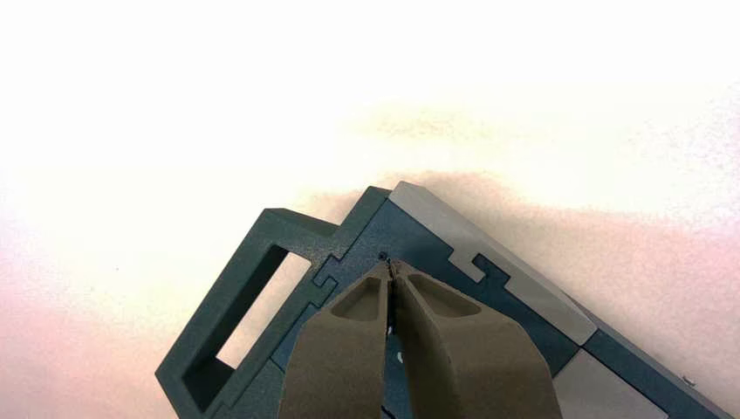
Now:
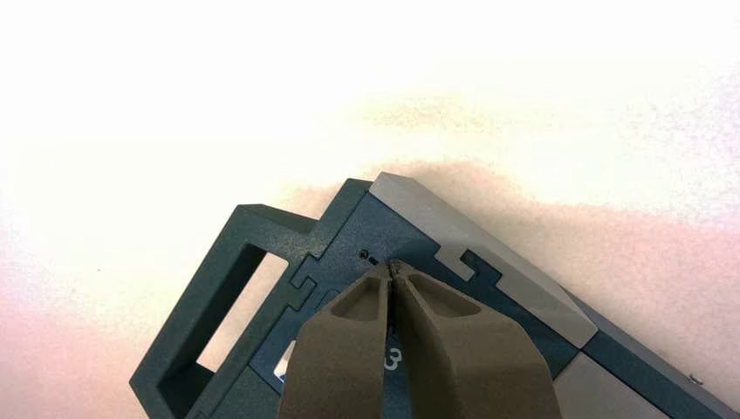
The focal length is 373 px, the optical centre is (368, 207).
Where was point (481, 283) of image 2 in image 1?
[490, 284]
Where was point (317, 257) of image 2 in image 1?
[338, 258]
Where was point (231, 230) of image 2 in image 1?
[257, 232]
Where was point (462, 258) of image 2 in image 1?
[473, 261]
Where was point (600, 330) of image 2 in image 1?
[600, 329]
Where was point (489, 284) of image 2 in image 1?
[498, 285]
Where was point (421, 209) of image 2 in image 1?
[436, 216]
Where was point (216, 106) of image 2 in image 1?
[237, 115]
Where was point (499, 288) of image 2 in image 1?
[508, 289]
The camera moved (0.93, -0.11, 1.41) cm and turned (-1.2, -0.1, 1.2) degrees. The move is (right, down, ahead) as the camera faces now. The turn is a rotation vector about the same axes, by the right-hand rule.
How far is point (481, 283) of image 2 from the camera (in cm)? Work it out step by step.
Match in image 1: (490, 284)
Lens distortion: small
Corrected for the turn = (490, 284) rotated by (1.2, 0.1, -1.2) degrees = (492, 273)
Parallax in x = 492 − 481 = 11 px
Pixels from centre = 492 − 368 = 124 px
Depth = (focal length × move right − pixels from centre × move ahead) ÷ parallax = (373 × 0.93 − 124 × 1.41) ÷ 11 = (346.89 − 174.84) ÷ 11 = 172.05 ÷ 11 = 15.6 cm
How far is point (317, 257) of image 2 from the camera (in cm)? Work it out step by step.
Match in image 1: (338, 258)
Lens distortion: small
Corrected for the turn = (338, 258) rotated by (1.2, 0.1, -1.2) degrees = (340, 251)
Parallax in x = 340 − 317 = 23 px
Pixels from centre = 340 − 368 = -28 px
Depth = (focal length × move right − pixels from centre × move ahead) ÷ parallax = (373 × 0.93 − (-28) × 1.41) ÷ 23 = (346.89 − (-39.48)) ÷ 23 = 386.37 ÷ 23 = 16.8 cm
